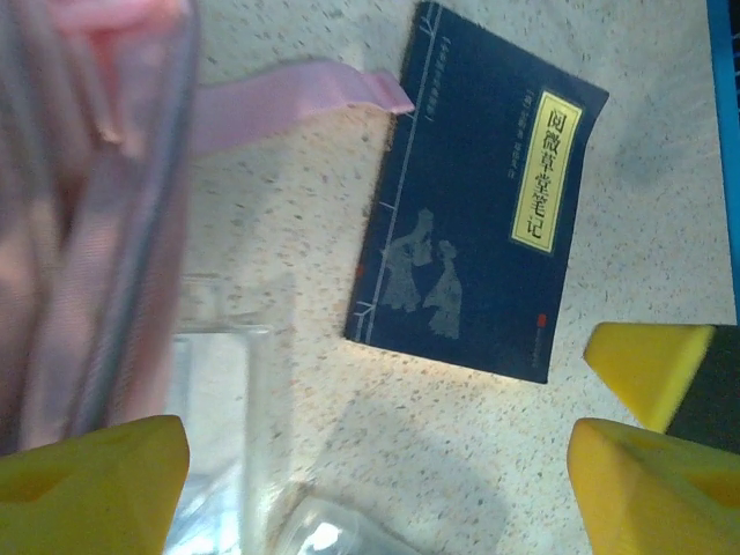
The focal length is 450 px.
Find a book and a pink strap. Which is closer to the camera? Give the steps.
Book: pixel (480, 243), depth: about 24.4 cm
Pink strap: pixel (289, 104), depth: about 20.2 cm
Depths: 20.2 < 24.4
Closer: pink strap
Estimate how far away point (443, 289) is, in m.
0.232
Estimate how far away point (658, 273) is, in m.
0.357
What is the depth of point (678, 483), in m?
0.064
